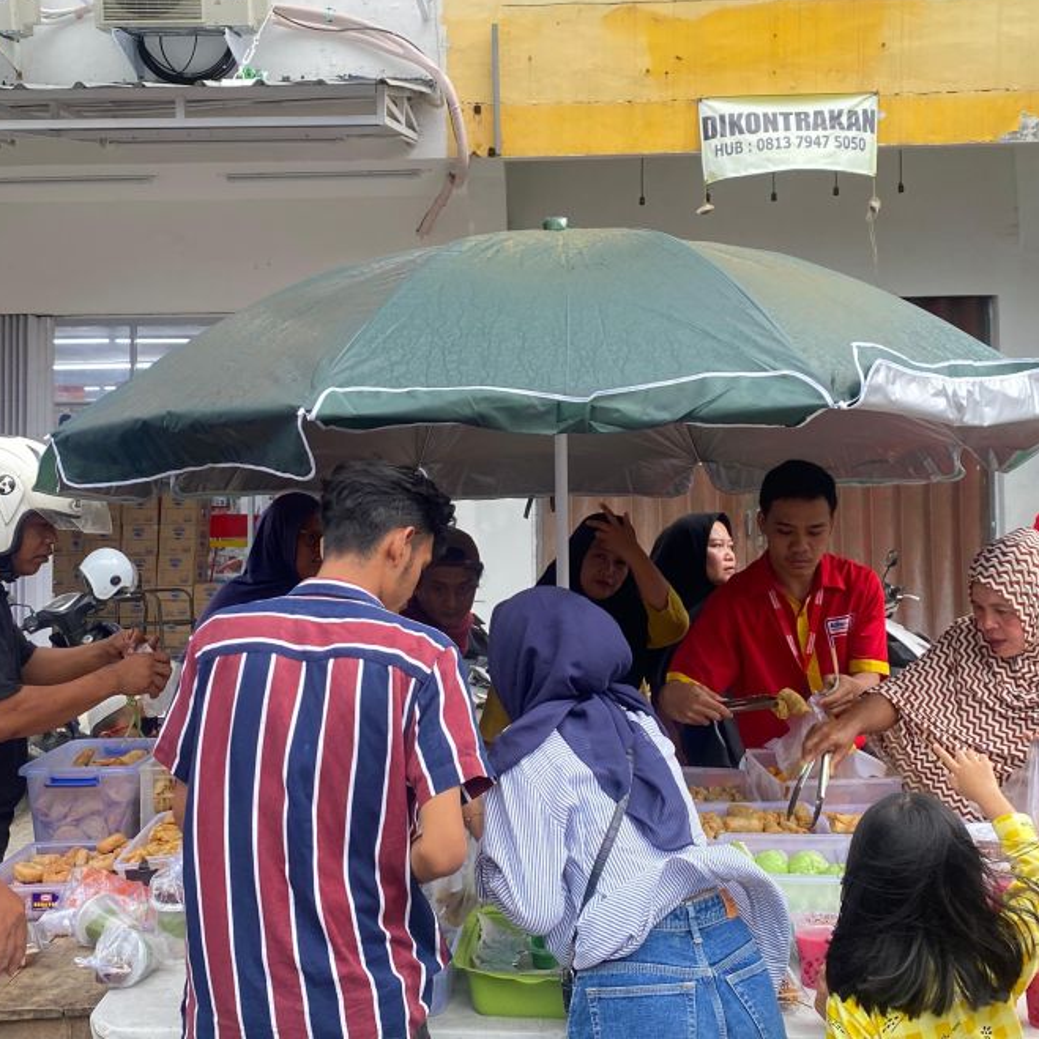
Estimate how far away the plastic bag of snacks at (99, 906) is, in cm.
379.3
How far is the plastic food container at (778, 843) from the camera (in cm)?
396.3
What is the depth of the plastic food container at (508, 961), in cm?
337.3
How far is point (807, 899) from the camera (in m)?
3.686
